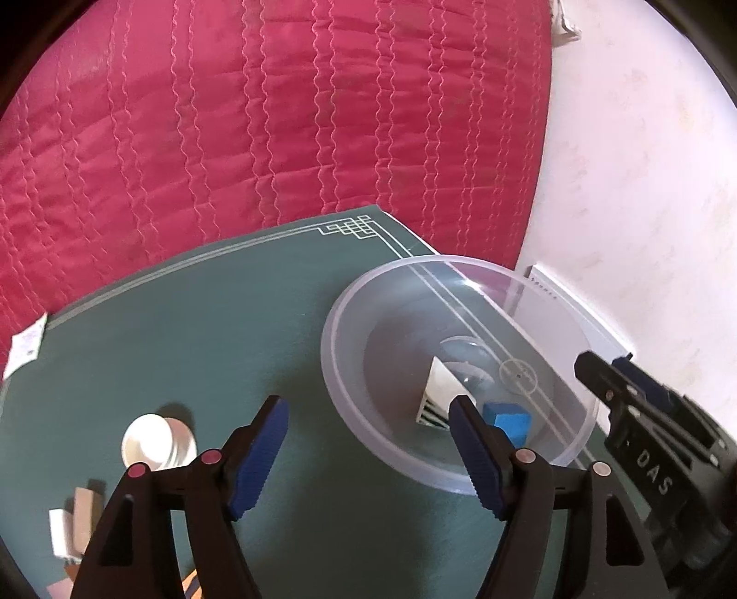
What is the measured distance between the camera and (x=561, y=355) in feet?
0.72

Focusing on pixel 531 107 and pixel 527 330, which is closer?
pixel 527 330

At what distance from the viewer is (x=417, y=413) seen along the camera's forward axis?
193mm

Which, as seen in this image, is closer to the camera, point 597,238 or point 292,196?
point 292,196

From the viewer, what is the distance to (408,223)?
1.709 feet

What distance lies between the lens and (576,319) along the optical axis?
64.4 cm

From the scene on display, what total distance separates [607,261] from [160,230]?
93.5cm

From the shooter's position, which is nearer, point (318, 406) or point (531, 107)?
point (318, 406)

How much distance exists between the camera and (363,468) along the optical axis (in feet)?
0.54

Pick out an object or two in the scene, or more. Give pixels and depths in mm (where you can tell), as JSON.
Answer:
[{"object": "small white cap", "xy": [157, 443], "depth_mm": 140}, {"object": "green mat", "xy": [207, 323], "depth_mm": 254}, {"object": "clear plastic bowl", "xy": [461, 369]}, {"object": "blue block", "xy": [507, 419], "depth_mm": 170}]

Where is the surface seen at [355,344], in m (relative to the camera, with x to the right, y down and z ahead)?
(-0.012, 0.016, 0.219)

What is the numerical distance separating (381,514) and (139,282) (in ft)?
1.37

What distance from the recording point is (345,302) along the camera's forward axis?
225 mm

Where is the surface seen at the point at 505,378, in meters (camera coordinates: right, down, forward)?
(0.111, 0.046, 0.213)

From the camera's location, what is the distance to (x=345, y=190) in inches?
16.98

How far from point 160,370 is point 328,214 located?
333mm

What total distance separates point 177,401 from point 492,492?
0.760ft

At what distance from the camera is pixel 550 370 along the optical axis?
0.22 m
